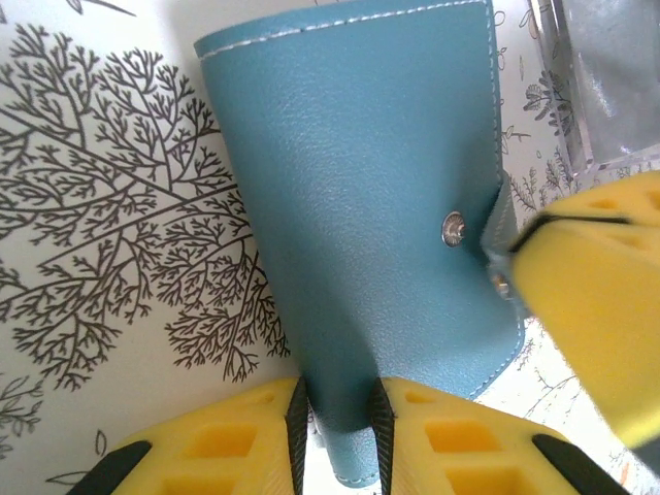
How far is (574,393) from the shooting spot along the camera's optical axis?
0.735 feet

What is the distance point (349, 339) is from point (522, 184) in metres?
0.114

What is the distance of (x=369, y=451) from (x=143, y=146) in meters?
0.086

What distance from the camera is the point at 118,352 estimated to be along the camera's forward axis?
0.074m

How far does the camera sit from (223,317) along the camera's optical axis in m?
0.087

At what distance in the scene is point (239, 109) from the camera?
0.224 ft

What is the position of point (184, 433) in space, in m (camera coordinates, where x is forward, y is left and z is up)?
(0.066, 0.025, -0.031)

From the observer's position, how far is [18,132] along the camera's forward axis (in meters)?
0.062

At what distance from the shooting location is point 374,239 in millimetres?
82

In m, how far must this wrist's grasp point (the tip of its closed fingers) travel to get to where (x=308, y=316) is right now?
0.024

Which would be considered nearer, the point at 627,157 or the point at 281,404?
the point at 281,404

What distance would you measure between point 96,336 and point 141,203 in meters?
0.025

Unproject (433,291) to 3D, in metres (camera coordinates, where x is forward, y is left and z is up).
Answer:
(0.096, -0.024, -0.010)

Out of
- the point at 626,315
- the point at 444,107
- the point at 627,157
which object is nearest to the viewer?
the point at 626,315

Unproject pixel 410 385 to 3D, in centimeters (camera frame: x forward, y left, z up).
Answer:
(8.2, -1.6, -2.8)

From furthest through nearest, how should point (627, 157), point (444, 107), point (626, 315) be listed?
point (627, 157), point (444, 107), point (626, 315)

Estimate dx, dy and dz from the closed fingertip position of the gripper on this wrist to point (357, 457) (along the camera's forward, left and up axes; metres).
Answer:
(0.005, -0.004, -0.017)

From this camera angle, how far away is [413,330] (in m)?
0.094

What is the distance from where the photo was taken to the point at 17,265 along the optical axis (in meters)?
0.064

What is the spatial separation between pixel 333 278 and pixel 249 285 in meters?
0.022

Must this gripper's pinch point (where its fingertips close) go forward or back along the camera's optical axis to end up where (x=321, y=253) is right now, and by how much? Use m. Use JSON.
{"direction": "back", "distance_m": 0.017}

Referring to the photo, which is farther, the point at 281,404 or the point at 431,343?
the point at 431,343

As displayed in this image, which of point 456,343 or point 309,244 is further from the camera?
point 456,343

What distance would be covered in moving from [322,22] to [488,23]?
45mm

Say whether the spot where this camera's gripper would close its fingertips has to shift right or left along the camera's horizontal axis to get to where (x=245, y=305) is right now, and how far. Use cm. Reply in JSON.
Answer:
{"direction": "left", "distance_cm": 2.1}

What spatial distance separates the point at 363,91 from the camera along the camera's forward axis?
7.4 cm
